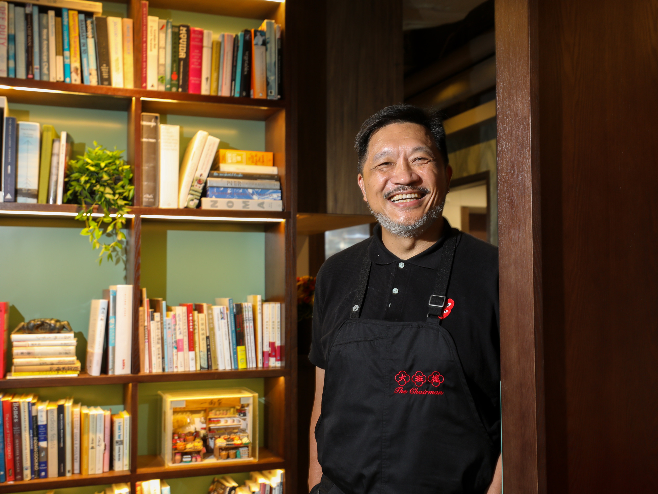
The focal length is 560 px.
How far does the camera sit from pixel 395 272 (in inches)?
64.1

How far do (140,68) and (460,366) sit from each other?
5.64ft

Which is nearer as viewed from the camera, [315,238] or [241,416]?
[241,416]

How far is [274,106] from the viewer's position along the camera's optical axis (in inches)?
96.8

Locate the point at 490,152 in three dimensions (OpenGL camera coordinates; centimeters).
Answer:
(163, 96, -573)

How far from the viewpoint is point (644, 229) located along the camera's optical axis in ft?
3.41

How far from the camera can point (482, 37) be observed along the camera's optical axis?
4084 millimetres

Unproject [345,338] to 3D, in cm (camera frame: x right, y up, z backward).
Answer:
(5, -26, -158)

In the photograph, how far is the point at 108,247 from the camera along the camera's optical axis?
7.74 ft

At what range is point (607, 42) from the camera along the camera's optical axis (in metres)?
1.02

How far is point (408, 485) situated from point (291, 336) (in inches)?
42.7

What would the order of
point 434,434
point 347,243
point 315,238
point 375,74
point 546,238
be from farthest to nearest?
1. point 347,243
2. point 315,238
3. point 375,74
4. point 434,434
5. point 546,238

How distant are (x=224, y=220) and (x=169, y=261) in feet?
1.08

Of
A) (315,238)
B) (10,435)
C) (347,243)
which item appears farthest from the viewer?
(347,243)

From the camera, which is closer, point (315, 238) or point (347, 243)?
point (315, 238)

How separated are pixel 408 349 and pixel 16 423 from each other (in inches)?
61.0

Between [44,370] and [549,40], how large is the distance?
6.72ft

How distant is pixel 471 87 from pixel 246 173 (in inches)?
112

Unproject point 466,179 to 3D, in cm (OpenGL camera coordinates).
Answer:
(146, 71, -599)

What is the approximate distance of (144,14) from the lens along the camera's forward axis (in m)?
2.26

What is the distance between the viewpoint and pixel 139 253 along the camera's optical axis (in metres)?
2.20

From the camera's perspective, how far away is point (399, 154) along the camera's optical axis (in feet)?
5.33

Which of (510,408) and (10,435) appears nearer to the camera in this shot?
(510,408)
